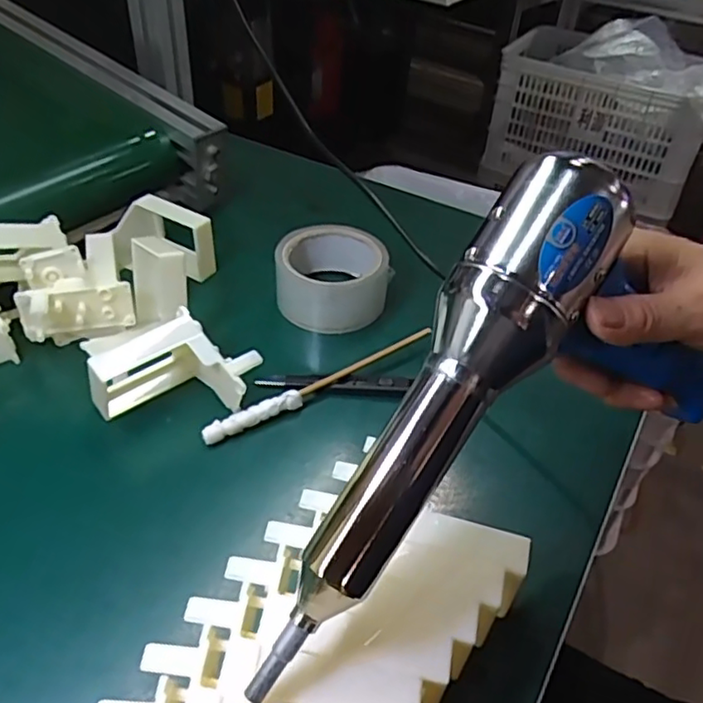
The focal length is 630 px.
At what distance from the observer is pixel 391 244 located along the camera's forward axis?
529 millimetres

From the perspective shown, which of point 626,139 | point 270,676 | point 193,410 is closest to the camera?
point 270,676

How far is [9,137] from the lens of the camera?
963 mm

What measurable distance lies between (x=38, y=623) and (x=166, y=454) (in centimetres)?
12.3

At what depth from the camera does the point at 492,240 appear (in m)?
0.260

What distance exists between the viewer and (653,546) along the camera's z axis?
51.13 inches

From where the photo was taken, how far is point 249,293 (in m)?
0.568

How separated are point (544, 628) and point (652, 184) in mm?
1615

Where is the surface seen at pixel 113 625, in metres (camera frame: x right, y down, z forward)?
(-0.126, 0.145, 0.336)

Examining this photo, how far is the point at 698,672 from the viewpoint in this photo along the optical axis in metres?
1.211

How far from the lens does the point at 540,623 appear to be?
0.352 meters

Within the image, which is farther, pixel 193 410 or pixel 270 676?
pixel 193 410

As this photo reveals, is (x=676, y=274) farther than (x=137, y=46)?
No

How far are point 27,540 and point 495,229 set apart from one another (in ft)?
1.049

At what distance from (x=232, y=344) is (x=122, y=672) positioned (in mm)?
279

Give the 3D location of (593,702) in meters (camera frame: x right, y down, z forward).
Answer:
(0.174, 0.252, 0.456)

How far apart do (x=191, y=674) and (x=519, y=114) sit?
69.44 inches

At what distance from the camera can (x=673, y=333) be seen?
27.4 centimetres

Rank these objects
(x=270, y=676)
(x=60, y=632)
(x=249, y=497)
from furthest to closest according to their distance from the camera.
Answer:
1. (x=249, y=497)
2. (x=60, y=632)
3. (x=270, y=676)

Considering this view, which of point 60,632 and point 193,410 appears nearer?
point 60,632

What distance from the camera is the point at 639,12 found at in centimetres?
182.6

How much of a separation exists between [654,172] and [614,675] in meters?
1.497

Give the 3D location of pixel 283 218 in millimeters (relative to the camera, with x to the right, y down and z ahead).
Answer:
(-72, -141, 672)
